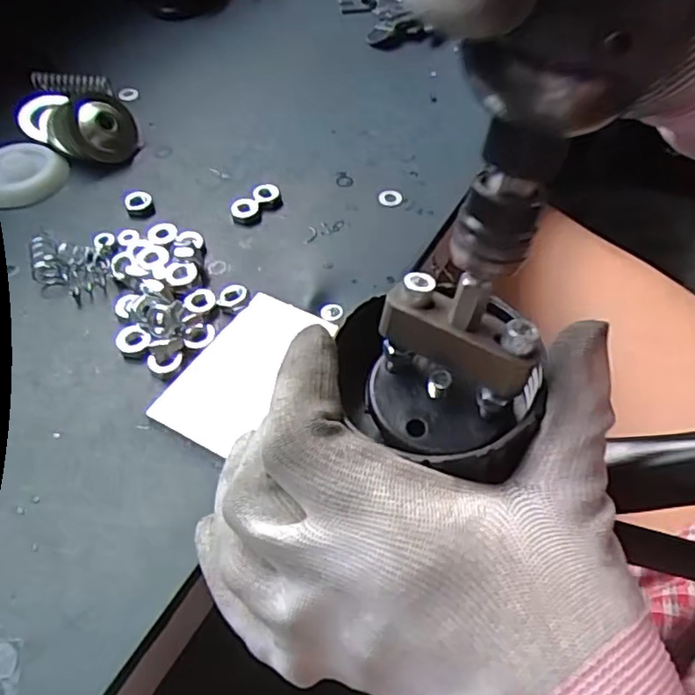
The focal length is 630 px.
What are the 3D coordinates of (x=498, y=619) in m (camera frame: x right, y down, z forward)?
(0.036, 0.064, 0.148)

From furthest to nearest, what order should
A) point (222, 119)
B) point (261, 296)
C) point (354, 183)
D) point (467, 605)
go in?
point (222, 119), point (354, 183), point (261, 296), point (467, 605)

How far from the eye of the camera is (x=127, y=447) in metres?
0.241

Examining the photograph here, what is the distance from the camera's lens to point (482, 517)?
0.524ft

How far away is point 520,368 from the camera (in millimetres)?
167

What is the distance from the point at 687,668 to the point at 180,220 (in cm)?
31.3

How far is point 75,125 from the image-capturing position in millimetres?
339

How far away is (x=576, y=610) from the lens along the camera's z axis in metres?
0.152

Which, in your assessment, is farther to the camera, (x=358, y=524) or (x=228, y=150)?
(x=228, y=150)

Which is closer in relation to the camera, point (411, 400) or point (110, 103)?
point (411, 400)

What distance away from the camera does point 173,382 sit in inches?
10.07

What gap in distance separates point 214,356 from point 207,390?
0.017 meters

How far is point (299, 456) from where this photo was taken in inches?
6.22

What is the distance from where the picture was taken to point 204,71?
1.377 feet

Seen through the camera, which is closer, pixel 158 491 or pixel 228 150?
pixel 158 491

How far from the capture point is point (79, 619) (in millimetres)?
202

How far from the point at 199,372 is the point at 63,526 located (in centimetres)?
7.6

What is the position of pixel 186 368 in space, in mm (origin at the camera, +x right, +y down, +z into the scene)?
(-66, 9, 259)

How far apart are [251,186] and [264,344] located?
0.357ft

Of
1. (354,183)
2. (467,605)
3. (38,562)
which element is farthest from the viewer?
(354,183)

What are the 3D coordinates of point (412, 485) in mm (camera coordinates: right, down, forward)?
(17, 35, 159)

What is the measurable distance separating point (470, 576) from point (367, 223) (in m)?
0.206

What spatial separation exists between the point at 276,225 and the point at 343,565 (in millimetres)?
201
